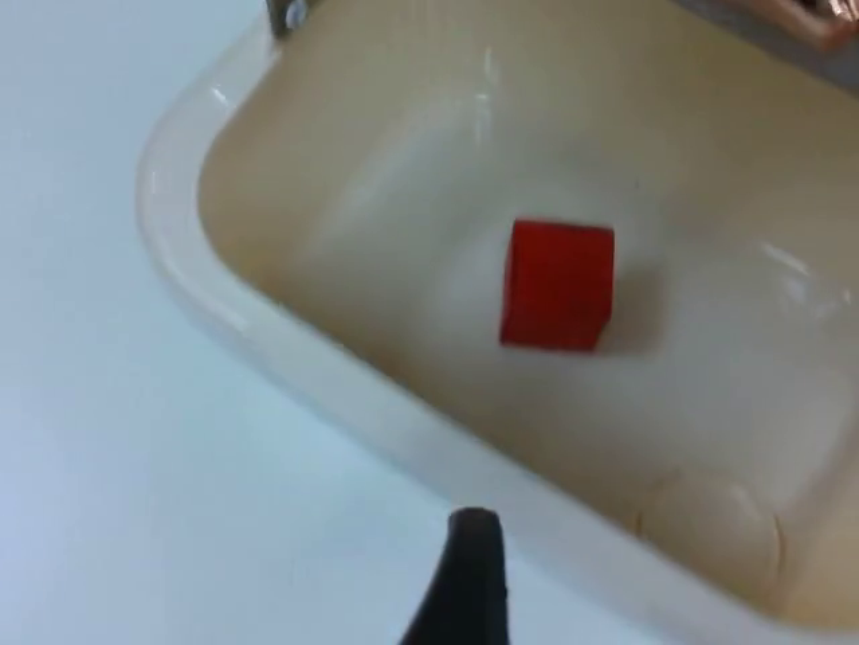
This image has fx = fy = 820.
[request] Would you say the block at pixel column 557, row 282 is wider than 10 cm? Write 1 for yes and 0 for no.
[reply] 0
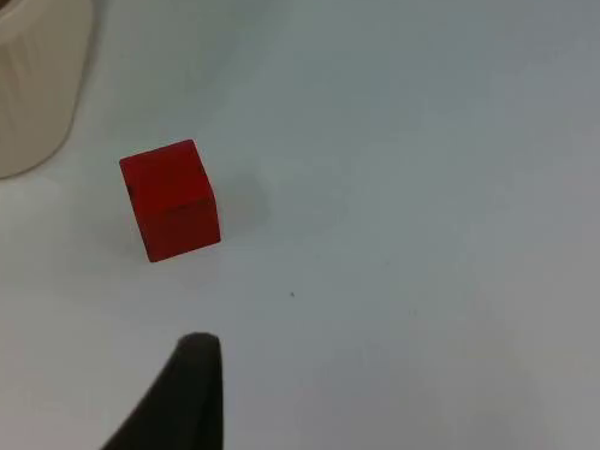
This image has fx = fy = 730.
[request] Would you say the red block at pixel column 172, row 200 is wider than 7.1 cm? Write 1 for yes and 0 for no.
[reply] 0
